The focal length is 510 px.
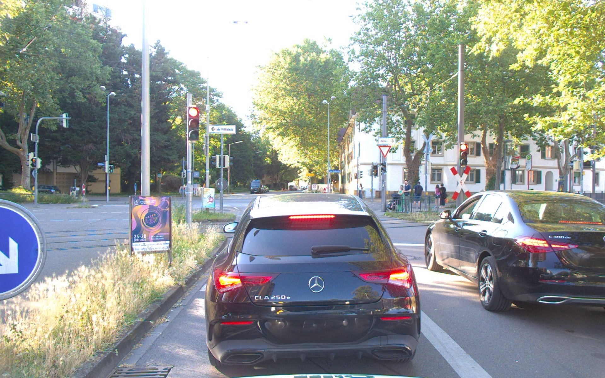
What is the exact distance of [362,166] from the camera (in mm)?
58843

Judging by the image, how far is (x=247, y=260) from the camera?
3.77 m

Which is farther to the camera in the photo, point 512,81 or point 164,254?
point 512,81

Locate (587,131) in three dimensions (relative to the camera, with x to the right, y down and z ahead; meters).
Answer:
(8.52, -1.57, 15.47)

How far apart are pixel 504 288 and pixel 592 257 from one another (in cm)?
117

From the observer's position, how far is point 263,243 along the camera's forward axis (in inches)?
152

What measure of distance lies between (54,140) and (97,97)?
55.5ft

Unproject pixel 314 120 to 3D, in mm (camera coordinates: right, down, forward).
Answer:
(932, -7732, 62603)

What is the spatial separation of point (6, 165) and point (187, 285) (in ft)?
174

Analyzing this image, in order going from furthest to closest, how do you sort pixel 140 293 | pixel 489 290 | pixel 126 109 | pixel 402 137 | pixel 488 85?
pixel 126 109 → pixel 402 137 → pixel 488 85 → pixel 489 290 → pixel 140 293

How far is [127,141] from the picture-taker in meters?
57.4

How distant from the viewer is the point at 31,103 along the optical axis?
44243 millimetres

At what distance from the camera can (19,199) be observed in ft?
127

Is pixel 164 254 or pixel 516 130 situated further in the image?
pixel 516 130

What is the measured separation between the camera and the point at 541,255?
17.6 ft

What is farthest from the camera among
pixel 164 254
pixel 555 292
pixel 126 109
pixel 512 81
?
pixel 126 109

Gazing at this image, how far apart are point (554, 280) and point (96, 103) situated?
5478 cm

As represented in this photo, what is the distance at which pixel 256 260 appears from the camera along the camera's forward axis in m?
3.72

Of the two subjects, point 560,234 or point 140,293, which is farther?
point 140,293

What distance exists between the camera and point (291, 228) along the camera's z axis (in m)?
3.96

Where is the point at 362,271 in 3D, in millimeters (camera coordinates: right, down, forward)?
(392, 575, 3605)

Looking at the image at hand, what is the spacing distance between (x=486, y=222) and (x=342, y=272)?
362 cm

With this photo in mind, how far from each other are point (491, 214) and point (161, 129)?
186ft
